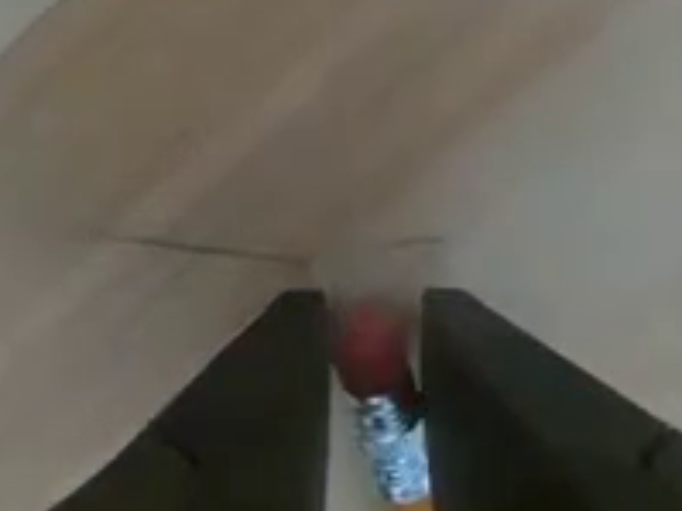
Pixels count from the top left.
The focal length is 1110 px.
The spot at (395, 248) is how far from the camera? Roughly is fine.
10 cm
Work out how far the spot at (567, 413) is from the camera's viewpoint. Roughly is fine.
8 cm
Find the distance between the spot at (11, 18) and the camera. Roughly is fine.
8 cm
camera distance: the spot at (354, 97) less than the spot at (269, 457)?
no
